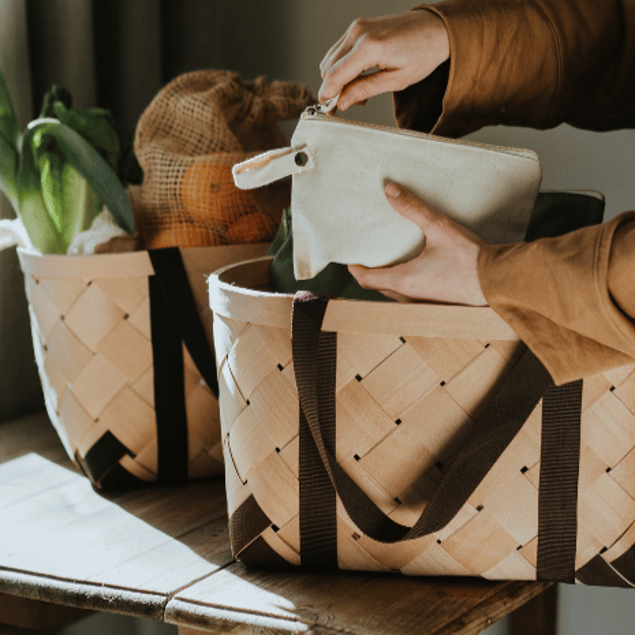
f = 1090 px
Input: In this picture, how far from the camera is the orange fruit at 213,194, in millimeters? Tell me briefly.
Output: Around 1135 millimeters.
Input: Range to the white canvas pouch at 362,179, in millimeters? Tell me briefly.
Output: 908 millimeters.
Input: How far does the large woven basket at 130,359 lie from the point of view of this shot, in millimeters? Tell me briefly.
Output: Roughly 1115 millimeters.
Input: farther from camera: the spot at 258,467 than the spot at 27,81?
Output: No
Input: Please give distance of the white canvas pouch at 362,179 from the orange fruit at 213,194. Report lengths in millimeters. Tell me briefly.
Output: Around 271 millimeters.
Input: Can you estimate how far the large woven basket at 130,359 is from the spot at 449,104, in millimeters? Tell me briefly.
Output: Approximately 410 millimeters.
